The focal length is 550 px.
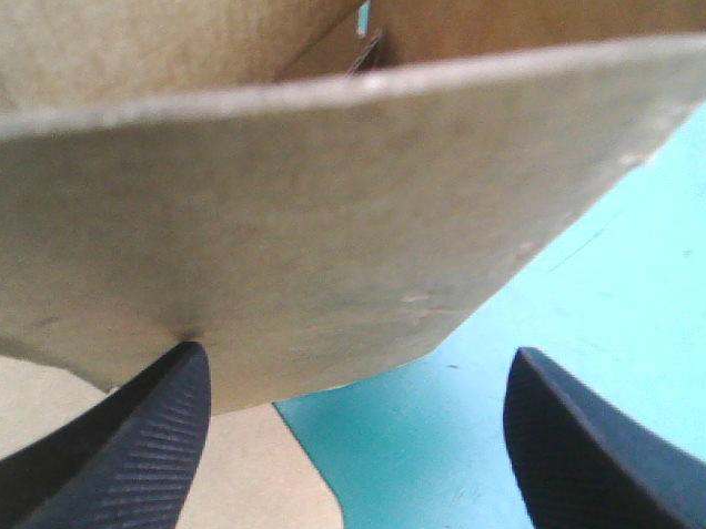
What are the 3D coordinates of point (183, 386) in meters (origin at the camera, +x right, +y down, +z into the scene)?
(-0.032, 0.023, 0.105)

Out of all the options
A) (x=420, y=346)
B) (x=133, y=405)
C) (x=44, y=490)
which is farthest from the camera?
(x=420, y=346)

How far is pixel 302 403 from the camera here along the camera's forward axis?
0.726 feet

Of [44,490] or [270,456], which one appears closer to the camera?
[44,490]

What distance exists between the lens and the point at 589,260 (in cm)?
23.1

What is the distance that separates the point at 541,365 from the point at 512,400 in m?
0.01

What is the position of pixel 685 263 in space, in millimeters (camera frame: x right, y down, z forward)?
(138, -1, 230)

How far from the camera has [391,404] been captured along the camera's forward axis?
0.22m

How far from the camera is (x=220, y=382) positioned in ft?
0.54

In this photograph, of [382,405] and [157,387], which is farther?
[382,405]

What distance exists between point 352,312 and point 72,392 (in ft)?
0.49

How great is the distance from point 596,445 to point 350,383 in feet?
0.46

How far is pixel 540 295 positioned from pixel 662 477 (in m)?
0.16

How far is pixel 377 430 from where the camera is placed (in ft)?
0.72

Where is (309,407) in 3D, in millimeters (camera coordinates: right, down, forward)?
(-17, 57, 221)

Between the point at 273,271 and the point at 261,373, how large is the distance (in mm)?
74

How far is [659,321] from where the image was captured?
0.743 ft

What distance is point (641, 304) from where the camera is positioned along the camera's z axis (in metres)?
0.23

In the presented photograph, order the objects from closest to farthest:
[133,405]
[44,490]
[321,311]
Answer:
[44,490] < [133,405] < [321,311]

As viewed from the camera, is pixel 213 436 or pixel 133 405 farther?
pixel 213 436

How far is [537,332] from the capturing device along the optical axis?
22.5 cm

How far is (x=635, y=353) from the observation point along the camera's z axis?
0.22 metres

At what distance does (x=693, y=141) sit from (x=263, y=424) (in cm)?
21.8
